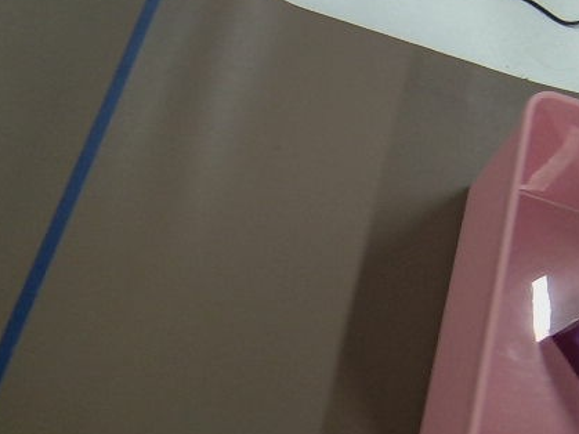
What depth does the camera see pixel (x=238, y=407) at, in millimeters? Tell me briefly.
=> From the viewpoint of this photo, pixel (x=238, y=407) is 384 millimeters away.
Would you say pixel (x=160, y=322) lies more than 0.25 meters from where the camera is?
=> yes
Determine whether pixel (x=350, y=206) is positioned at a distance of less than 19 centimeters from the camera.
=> no
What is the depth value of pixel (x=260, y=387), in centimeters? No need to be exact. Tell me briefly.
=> The range from the camera to pixel (x=260, y=387) is 39 centimeters.
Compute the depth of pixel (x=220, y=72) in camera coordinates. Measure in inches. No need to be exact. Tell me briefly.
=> Pixel (x=220, y=72) lies at roughly 18 inches from the camera.
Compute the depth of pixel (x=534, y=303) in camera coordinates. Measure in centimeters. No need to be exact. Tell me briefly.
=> The distance from the camera to pixel (x=534, y=303) is 43 centimeters.
